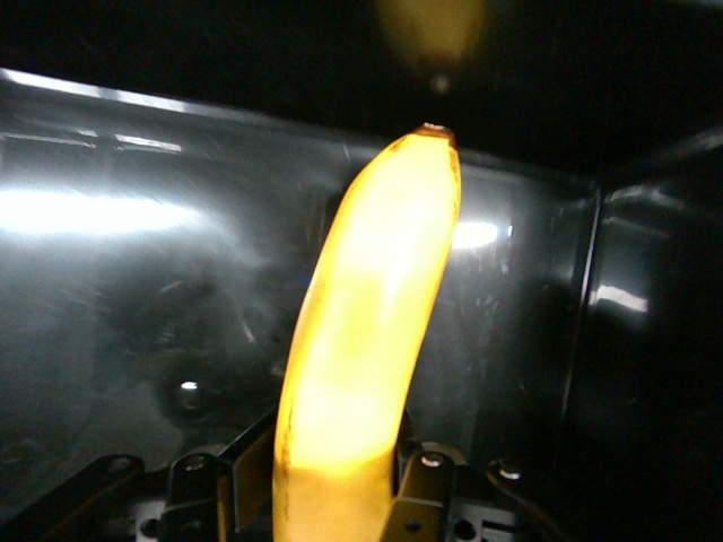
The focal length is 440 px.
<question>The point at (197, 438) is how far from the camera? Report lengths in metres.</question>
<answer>0.172</answer>
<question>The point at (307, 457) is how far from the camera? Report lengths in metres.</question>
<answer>0.119</answer>
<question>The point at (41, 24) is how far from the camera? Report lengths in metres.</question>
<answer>0.127</answer>
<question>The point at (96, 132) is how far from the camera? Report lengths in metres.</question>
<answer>0.165</answer>
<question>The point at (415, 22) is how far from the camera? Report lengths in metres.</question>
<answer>0.106</answer>
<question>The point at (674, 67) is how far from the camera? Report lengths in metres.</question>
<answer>0.109</answer>
